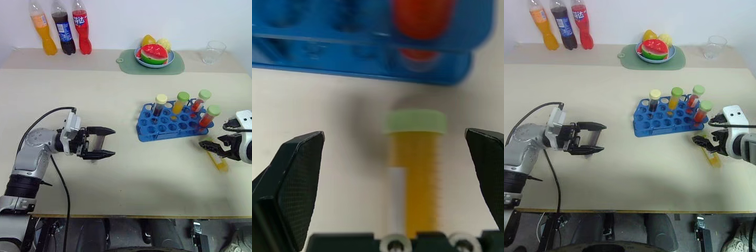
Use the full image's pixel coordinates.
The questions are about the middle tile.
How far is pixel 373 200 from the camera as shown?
14.7 cm

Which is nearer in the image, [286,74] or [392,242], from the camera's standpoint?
[392,242]

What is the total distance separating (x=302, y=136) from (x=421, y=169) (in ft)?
0.212

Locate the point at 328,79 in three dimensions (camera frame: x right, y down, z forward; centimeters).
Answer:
(-3.4, -3.2, 16.4)

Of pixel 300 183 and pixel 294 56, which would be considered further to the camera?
pixel 294 56

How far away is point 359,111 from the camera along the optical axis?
159 mm

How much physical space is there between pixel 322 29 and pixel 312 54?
38mm

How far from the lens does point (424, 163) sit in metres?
0.126

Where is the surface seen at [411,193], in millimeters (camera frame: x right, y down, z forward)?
(17, 35, 124)

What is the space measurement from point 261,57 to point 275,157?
0.366ft

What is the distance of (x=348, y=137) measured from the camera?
15.6 centimetres

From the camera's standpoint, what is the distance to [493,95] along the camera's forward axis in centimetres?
15.6

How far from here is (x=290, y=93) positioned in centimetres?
16.2

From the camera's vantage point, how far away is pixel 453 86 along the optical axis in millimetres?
158

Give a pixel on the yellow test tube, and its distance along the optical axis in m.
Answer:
(416,165), 0.126 m

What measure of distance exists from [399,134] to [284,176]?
7.4 centimetres

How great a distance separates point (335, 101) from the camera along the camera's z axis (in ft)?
0.527

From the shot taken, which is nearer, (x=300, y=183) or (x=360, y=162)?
(x=300, y=183)
